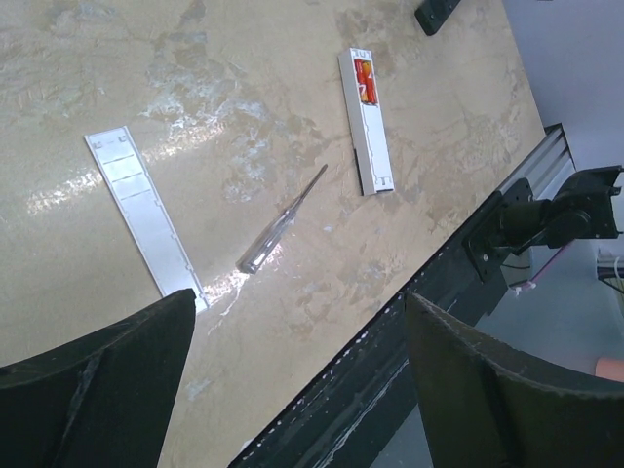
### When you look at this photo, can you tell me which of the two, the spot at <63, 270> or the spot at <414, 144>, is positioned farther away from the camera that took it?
spot at <414, 144>

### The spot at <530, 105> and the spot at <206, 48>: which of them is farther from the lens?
spot at <530, 105>

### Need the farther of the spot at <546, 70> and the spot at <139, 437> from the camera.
spot at <546, 70>

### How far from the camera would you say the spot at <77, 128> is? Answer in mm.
258

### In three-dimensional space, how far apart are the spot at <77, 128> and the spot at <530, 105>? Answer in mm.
679

